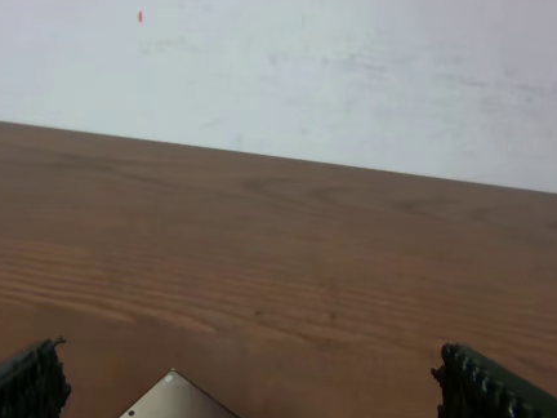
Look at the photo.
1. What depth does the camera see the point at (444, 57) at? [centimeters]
I'd say 56 centimeters.
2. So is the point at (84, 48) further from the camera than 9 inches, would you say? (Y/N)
Y.
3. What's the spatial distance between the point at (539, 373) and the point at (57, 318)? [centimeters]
Roughly 37 centimeters in a straight line.
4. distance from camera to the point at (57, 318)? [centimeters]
Maybe 30 centimeters.
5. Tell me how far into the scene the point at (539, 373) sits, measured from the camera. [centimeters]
33 centimeters from the camera.
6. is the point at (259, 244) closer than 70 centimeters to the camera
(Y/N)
Y.
